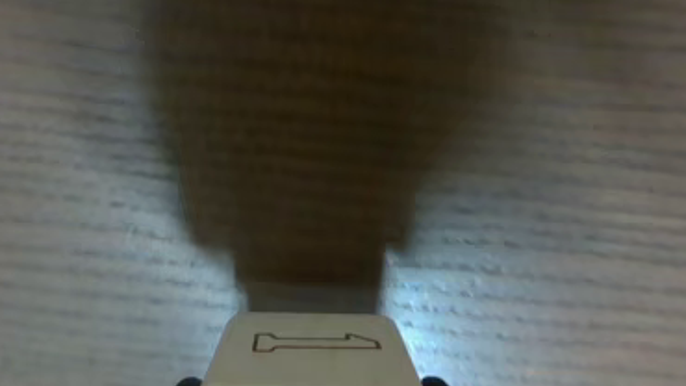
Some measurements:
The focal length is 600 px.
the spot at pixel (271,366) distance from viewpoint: 8.0 cm
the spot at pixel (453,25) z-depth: 9.8 cm
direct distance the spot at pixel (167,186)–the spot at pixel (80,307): 3.2 cm
